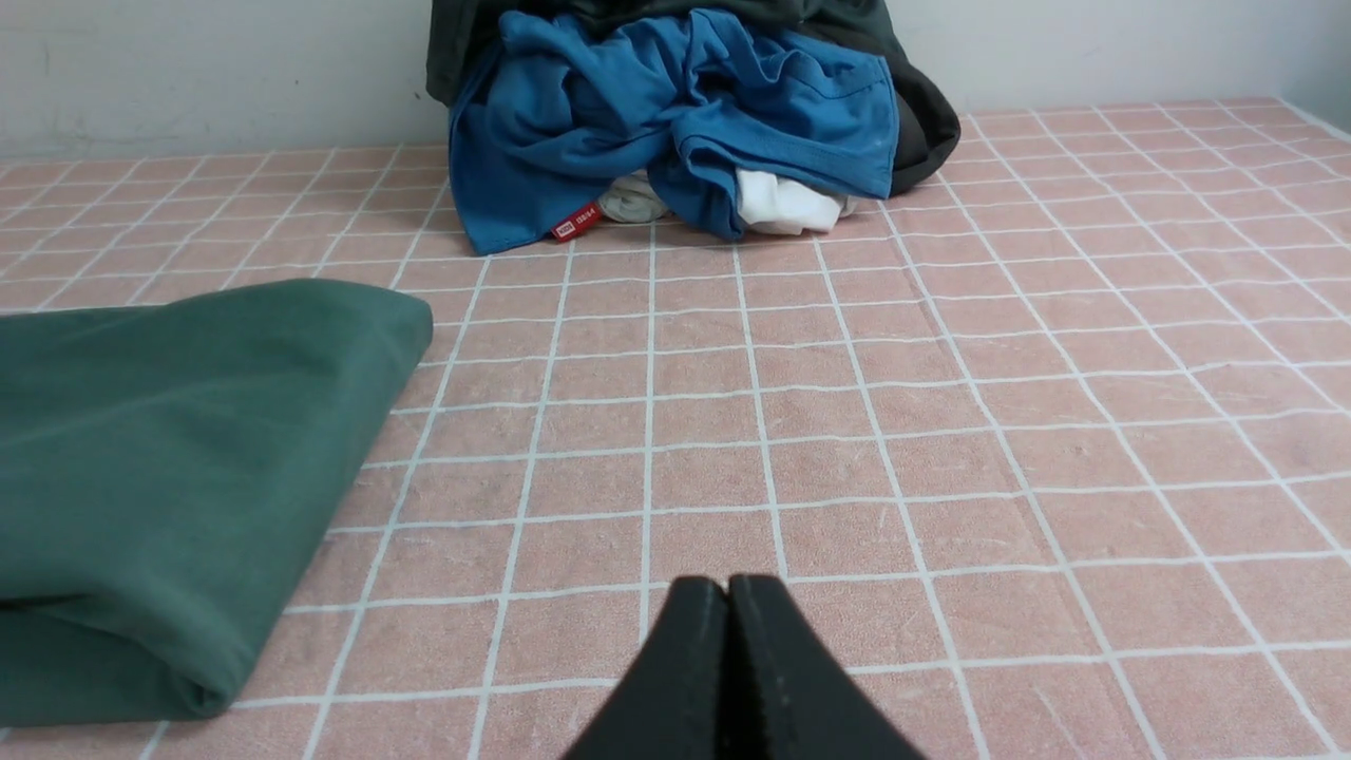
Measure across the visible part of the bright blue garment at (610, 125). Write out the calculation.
True span ≈ 26.7 cm
Opposite edges: (451, 135), (896, 109)
Apparent span = √((896 − 451)² + (135 − 109)²) = 446 px
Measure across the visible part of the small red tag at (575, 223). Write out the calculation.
True span ≈ 3.3 cm
Opposite edges: (554, 238), (599, 209)
Apparent span = √((599 − 554)² + (238 − 209)²) = 54 px
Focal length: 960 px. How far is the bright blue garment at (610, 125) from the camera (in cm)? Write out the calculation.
Distance = focal length × true span ÷ apparent span = 960 × 26.7 ÷ 446 = 57.5 cm
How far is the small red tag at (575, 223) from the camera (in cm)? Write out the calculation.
Distance = focal length × true span ÷ apparent span = 960 × 3.3 ÷ 54 = 58.7 cm
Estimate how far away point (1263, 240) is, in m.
0.551
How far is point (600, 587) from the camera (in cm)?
34.1
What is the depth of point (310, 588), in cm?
34.6
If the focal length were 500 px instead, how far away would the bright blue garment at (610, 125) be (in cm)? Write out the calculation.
Distance = focal length × true span ÷ apparent span = 500 × 26.7 ÷ 446 = 29.9 cm
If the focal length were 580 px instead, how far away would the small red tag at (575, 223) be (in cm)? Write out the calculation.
Distance = focal length × true span ÷ apparent span = 580 × 3.3 ÷ 54 = 35.4 cm
